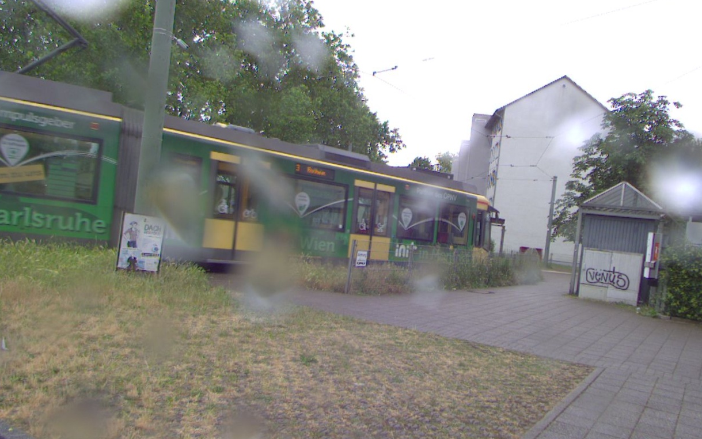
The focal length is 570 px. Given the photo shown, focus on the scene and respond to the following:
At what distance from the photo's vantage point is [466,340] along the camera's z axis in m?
7.80

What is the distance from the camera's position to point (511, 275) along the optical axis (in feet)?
64.1

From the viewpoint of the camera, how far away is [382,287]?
12821mm

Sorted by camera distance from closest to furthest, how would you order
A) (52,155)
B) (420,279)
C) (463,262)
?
(52,155) < (420,279) < (463,262)

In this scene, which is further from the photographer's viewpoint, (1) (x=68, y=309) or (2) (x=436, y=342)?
(2) (x=436, y=342)

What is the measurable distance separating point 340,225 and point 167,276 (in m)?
6.45

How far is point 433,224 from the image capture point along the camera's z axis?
17.8 meters

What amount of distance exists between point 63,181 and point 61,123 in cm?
109

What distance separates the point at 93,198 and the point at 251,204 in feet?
11.2

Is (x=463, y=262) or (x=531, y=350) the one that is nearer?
(x=531, y=350)

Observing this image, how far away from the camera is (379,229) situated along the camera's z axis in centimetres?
1647

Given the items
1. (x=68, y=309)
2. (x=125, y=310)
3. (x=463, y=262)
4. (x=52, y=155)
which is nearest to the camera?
(x=68, y=309)

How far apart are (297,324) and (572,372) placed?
143 inches

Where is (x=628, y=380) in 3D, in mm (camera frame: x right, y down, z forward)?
(3199, 1784, 6260)

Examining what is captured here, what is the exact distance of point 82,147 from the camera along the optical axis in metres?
11.7

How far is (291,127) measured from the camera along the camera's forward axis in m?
33.2

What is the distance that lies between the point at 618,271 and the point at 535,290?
303 centimetres

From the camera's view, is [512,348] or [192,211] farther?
[192,211]

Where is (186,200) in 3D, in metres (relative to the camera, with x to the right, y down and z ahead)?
(-3.68, -0.39, 13.11)

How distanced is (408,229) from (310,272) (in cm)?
537

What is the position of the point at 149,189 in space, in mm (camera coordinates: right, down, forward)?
(-3214, -459, 9423)

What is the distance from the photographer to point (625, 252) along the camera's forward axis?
590 inches

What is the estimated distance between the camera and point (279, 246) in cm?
1430
